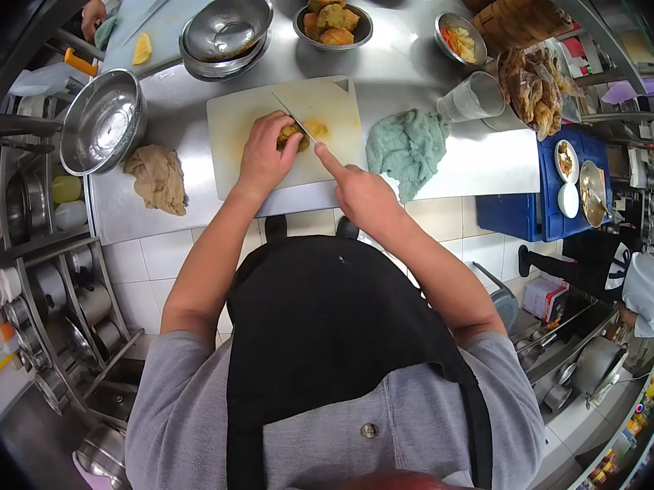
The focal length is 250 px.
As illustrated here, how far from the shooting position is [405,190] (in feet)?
1.57

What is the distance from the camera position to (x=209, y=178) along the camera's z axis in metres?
0.44

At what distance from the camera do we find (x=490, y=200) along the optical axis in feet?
4.01

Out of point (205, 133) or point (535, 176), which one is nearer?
point (205, 133)

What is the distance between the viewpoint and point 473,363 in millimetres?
235

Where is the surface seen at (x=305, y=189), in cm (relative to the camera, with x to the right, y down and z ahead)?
(-4.2, -10.6, 47.0)

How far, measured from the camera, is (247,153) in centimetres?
38.2

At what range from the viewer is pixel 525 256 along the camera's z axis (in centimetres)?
147.4

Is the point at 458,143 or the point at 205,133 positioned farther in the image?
the point at 458,143

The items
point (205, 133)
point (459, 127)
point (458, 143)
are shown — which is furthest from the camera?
point (458, 143)

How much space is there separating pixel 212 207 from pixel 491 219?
143.3cm

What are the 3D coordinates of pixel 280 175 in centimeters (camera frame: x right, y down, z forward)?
(-7.6, -11.3, 39.4)

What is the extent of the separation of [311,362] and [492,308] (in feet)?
0.93

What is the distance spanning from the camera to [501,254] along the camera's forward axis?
58.67 inches

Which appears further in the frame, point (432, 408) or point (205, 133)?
point (205, 133)

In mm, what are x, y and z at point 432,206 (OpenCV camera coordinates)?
(636, -234, 1415)

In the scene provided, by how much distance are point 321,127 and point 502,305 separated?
129.5 centimetres

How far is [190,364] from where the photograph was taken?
0.654 ft

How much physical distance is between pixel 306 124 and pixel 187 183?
26.3cm

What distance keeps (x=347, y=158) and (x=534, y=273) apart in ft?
7.05

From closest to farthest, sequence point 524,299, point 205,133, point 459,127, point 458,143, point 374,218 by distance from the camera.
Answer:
point 374,218
point 205,133
point 459,127
point 458,143
point 524,299

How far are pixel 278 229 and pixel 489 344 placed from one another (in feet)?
3.63

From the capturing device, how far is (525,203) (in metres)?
0.95
